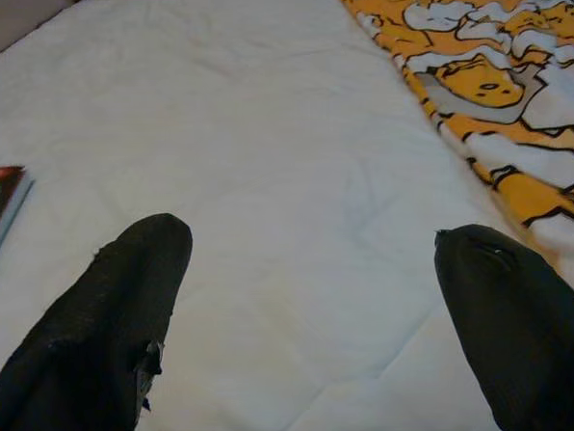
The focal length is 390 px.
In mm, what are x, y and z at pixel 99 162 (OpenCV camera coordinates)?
(-219, -62, 458)

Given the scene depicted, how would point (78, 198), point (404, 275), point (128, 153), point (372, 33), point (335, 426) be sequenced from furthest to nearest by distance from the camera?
point (372, 33) → point (128, 153) → point (78, 198) → point (404, 275) → point (335, 426)

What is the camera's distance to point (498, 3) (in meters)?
0.75

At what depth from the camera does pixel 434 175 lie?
40.7 centimetres

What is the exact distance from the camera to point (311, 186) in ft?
1.32

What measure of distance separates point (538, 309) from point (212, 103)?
53.3cm

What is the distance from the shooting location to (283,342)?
0.928 feet

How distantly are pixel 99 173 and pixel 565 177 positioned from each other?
47.3cm

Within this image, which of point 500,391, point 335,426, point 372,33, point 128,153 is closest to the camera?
point 500,391

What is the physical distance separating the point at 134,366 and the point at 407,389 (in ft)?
0.78

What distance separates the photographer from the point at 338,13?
2.651ft

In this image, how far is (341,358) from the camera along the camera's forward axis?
0.899ft

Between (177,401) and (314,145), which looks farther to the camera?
(314,145)

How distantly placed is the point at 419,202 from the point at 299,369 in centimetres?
19.9

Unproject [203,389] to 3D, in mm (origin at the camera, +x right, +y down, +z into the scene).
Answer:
(-56, 117, 266)

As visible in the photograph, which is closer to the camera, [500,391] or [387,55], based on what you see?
[500,391]

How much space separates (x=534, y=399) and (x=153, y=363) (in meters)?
0.07

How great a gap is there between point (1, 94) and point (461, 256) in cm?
75.2

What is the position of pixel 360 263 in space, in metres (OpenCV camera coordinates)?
(0.061, 0.040, 0.328)

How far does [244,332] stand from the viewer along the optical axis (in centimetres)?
28.9

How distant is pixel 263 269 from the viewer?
1.079 ft

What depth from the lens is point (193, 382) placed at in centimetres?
26.9

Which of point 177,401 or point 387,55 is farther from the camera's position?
point 387,55
